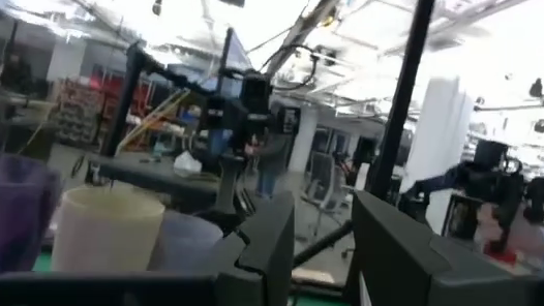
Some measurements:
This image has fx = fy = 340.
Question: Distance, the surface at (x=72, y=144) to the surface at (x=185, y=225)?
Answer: 3.55 metres.

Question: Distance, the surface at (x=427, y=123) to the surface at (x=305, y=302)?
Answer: 2.96 metres.

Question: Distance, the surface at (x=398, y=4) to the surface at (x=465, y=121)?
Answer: 1.29 metres.

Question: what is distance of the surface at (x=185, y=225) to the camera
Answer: 0.39 metres.

